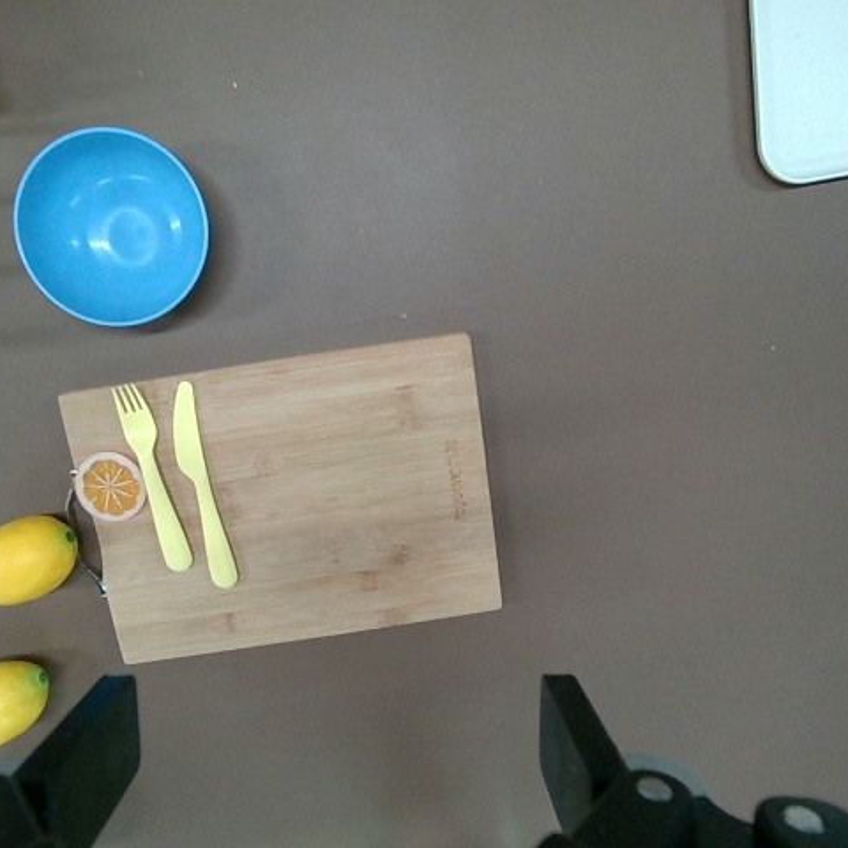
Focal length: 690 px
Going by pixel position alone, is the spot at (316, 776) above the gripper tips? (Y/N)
N.
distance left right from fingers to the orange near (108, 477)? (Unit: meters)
left: 0.211
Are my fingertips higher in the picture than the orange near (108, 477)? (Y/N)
N.
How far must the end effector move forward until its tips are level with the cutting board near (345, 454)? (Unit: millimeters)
393
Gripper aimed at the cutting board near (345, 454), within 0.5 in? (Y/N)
N.
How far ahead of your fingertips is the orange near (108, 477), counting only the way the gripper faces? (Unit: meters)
0.384
